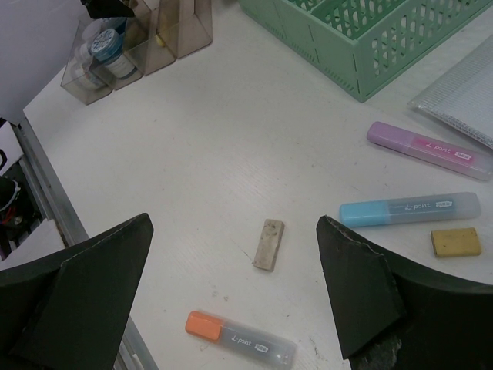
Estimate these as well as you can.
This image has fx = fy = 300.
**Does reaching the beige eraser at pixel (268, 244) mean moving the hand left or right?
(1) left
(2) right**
2

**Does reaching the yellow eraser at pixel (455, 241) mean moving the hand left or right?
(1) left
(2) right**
2

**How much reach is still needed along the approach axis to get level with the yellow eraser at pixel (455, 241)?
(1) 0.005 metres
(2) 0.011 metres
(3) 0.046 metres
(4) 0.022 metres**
3

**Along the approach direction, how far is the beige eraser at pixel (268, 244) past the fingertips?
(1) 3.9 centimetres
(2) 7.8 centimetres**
2

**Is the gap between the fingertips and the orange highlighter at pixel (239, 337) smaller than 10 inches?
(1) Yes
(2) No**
1

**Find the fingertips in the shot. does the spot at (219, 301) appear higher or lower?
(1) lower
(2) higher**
1

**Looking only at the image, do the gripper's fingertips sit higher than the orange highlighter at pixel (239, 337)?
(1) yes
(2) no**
1

